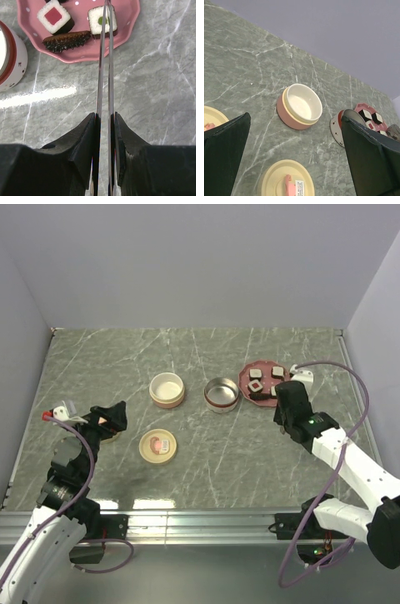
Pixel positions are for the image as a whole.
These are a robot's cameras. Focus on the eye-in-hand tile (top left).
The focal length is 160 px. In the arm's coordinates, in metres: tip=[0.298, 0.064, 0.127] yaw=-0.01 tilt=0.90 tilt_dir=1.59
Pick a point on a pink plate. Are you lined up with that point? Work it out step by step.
Pink plate: at (78, 54)
Going straight down, the gripper lands at: (110, 109)
Offset right in the image ≈ -0.052 m
Offset up in the image ≈ 0.090 m
Image right, in the arm's axes = (cos(yaw), sin(yaw)) = (cos(-0.01), sin(-0.01)) = (1.000, -0.010)
Image up, in the arm's axes = (-sin(yaw), cos(yaw)) = (0.010, 1.000)
Move = offset right × image right + offset up × image up = -0.052 × (1.000, -0.010) + 0.090 × (0.010, 1.000) = (-0.051, 0.091) m
Target = tip + move = (0.298, 0.064) + (-0.051, 0.091) = (0.247, 0.155) m
Distance to move = √((-0.051)² + 0.091²) = 0.104 m
Lined up (within 0.02 m)? 0.104 ≥ 0.02, so no
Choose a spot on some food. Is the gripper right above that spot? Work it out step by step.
Food: at (55, 17)
Going straight down, the gripper lands at: (110, 109)
Offset right in the image ≈ -0.081 m
Offset up in the image ≈ 0.140 m
Image right, in the arm's axes = (cos(yaw), sin(yaw)) = (cos(-0.01), sin(-0.01)) = (1.000, -0.010)
Image up, in the arm's axes = (-sin(yaw), cos(yaw)) = (0.010, 1.000)
Move = offset right × image right + offset up × image up = -0.081 × (1.000, -0.010) + 0.140 × (0.010, 1.000) = (-0.080, 0.141) m
Target = tip + move = (0.298, 0.064) + (-0.080, 0.141) = (0.218, 0.205) m
Distance to move = √((-0.080)² + 0.141²) = 0.162 m
Lined up (within 0.02 m)? 0.162 ≥ 0.02, so no
